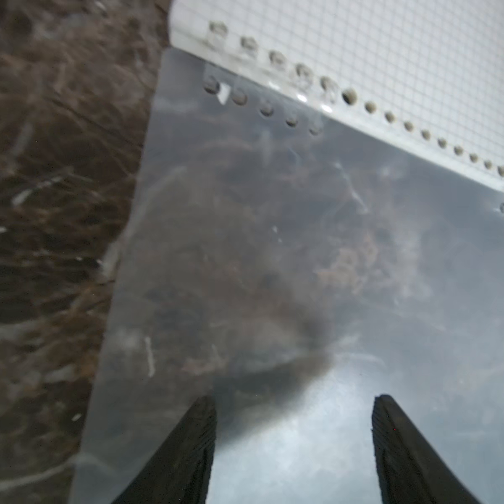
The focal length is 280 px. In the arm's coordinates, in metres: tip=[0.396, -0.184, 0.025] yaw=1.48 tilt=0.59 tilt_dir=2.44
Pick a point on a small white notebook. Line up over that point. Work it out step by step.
Small white notebook: pixel (468, 76)
Spot straight below the gripper: (280, 392)
Error right in the picture ≈ 0.086 m
Error up in the picture ≈ 0.124 m
Picture right, in the arm's axes = (cos(yaw), sin(yaw)) = (cos(1.48), sin(1.48)) = (0.091, 0.996)
Picture up, in the arm's axes = (-sin(yaw), cos(yaw)) = (-0.996, 0.091)
Move = error right × picture right + error up × picture up = 0.086 × (0.091, 0.996) + 0.124 × (-0.996, 0.091) = (-0.116, 0.097) m
Target = tip + move = (0.396, -0.184) + (-0.116, 0.097) = (0.280, -0.087) m
Distance to move = √((-0.116)² + 0.097²) = 0.151 m
Lined up to begin with (within 0.02 m)? 0.151 ≥ 0.02, so no
